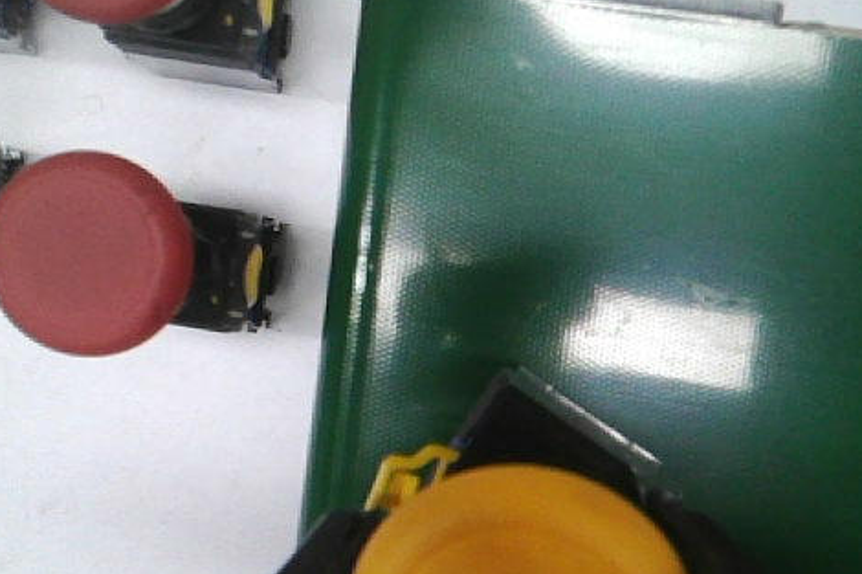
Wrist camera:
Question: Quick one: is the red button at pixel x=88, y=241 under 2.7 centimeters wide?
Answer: nope

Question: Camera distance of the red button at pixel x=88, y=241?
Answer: I'd say 16.6 centimeters.

